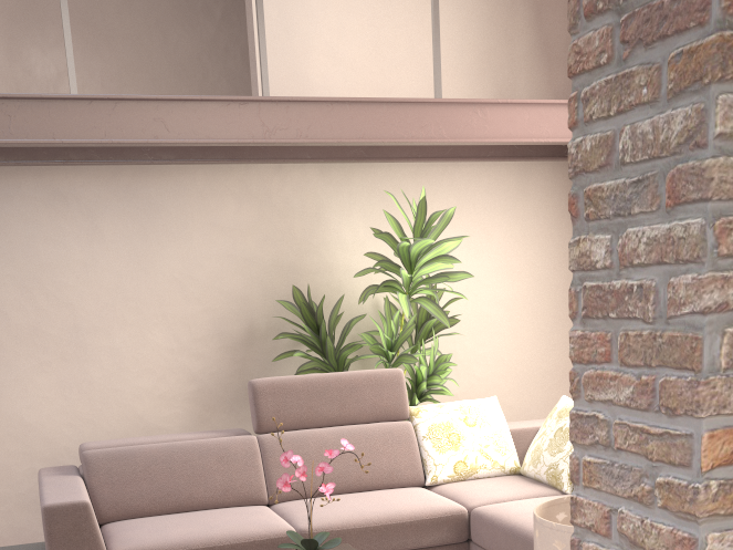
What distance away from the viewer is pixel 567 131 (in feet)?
18.3

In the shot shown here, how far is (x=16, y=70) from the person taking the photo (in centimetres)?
715

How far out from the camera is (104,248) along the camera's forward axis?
550cm

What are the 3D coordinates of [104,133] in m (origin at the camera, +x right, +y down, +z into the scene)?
(-1.18, -0.61, 4.83)

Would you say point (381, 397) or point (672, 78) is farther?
point (381, 397)

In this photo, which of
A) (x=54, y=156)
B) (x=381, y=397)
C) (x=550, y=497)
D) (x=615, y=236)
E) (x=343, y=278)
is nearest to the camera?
(x=615, y=236)

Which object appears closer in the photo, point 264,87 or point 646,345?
point 646,345

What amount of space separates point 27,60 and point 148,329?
2.54m

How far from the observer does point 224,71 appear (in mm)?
7583

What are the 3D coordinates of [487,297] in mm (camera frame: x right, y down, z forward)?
(725, 136, 6179)

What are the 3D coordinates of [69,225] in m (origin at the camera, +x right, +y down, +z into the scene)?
(-1.54, -0.24, 5.45)

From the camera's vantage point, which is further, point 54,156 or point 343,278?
point 343,278

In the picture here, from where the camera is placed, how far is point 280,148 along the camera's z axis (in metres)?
5.80

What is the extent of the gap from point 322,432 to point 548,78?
2800 millimetres

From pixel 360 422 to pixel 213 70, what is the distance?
138 inches

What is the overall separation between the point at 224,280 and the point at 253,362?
1.54 feet

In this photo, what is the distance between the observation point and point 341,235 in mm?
5905

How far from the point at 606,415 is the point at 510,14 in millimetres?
4966

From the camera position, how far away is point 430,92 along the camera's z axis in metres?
6.20

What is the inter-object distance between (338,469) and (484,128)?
1.91 meters

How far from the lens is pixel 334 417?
16.0 ft

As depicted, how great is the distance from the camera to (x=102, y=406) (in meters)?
5.45

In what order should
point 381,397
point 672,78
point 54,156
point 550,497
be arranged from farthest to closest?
point 54,156, point 381,397, point 550,497, point 672,78
